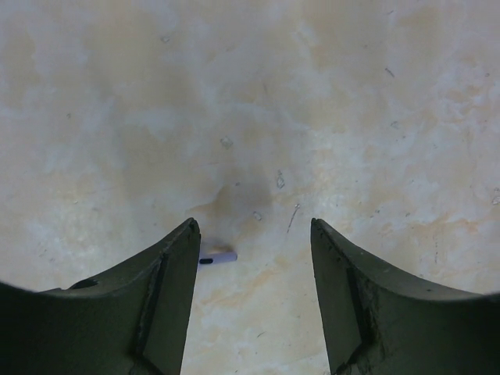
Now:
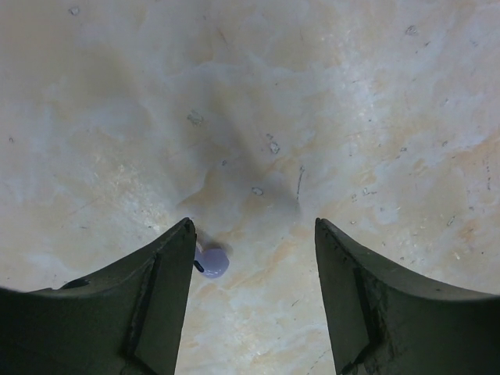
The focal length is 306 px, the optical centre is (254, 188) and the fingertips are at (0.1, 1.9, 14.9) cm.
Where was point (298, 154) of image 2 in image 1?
[298, 193]
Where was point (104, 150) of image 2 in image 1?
[143, 145]
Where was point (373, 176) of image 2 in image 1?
[351, 227]
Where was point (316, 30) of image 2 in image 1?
[332, 104]
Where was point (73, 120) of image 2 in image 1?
[128, 115]
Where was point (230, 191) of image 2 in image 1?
[235, 210]
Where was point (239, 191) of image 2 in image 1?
[242, 212]
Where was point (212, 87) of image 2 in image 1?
[247, 122]
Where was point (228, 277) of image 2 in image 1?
[208, 293]
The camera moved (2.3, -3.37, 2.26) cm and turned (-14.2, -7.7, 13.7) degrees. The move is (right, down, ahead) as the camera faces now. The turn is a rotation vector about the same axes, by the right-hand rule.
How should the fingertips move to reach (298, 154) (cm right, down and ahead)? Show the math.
In image 1: (298, 193)
Lens distortion: small
With the camera's turn undone = (298, 193) rotated by (14.2, 7.7, -13.7) degrees = (334, 99)
Disparity in y = 99 − 154 = -55 px
Pixels from centre = 99 − 188 = -89 px
Depth = (focal length × move down − pixels from centre × move ahead) / disparity = (306 × (-3.37) − (-89) × 2.26) / (-55) = (-1031.22 − (-201.14)) / (-55) = -830.08 / (-55) = 15.1 cm
Right of the camera = (x − centre x) × depth / focal length = (298 − 254) × 15.1 / 306 = 2.2 cm
Down from the camera = (y − centre y) × depth / focal length = (154 − 188) × 15.1 / 306 = -1.7 cm
From the fingertips = (right, down, depth) − fingertips = (2.2, -1.7, 15.1) − (0.1, 1.9, 14.9) = (2.1, -3.6, 0.2) cm
If I closed now, would that point be between the fingertips? no
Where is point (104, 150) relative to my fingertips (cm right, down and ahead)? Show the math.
In image 1: (143, 145)
Lens distortion: small
With the camera's turn undone = (143, 145) rotated by (14.2, 7.7, -13.7) degrees = (166, 91)
Disparity in x = 166 − 104 = 62 px
Pixels from centre = 166 − 254 = -88 px
Depth = (focal length × move right − pixels from centre × move ahead) / disparity = (306 × 2.3 − (-88) × 2.26) / 62 = (703.8 − (-198.88)) / 62 = 902.68 / 62 = 14.6 cm
Right of the camera = (x − centre x) × depth / focal length = (104 − 254) × 14.6 / 306 = -7.2 cm
Down from the camera = (y − centre y) × depth / focal length = (150 − 188) × 14.6 / 306 = -1.8 cm
From the fingertips = (right, down, depth) − fingertips = (-7.2, -1.8, 14.6) − (0.1, 1.9, 14.9) = (-7.3, -3.7, -0.3) cm
If I closed now, would that point be between the fingertips? no
